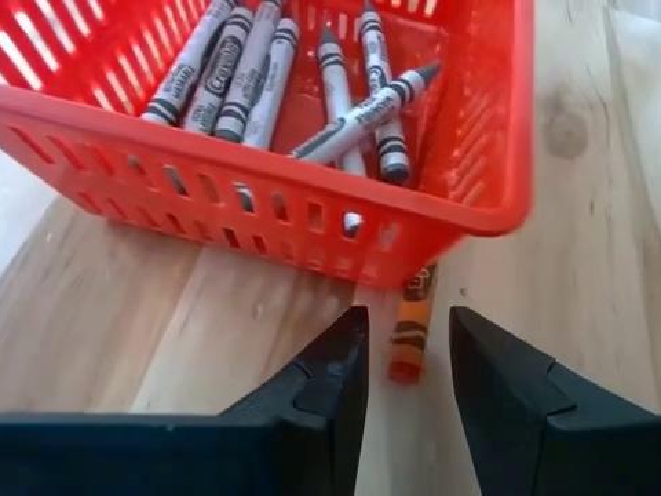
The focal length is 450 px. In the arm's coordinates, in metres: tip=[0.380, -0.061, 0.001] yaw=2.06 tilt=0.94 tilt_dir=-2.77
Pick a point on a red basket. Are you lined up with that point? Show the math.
Red basket: pixel (488, 152)
Going straight down, the gripper lands at: (414, 329)
Error right in the picture ~ 0.008 m
Error up in the picture ~ 0.023 m
Picture right, in the arm's axes = (cos(yaw), sin(yaw)) = (cos(2.06), sin(2.06)) = (-0.470, 0.883)
Picture up, in the arm's axes = (-sin(yaw), cos(yaw)) = (-0.883, -0.470)
Move = error right * picture right + error up * picture up = 0.008 * (-0.470, 0.883) + 0.023 * (-0.883, -0.470) = (-0.024, -0.004) m
Target = tip + move = (0.380, -0.061) + (-0.024, -0.004) = (0.356, -0.065) m
Distance to move = sqrt((-0.024)**2 + (-0.004)**2) = 0.024 m
Lined up (within 0.02 m)? 0.024 >= 0.02, so no
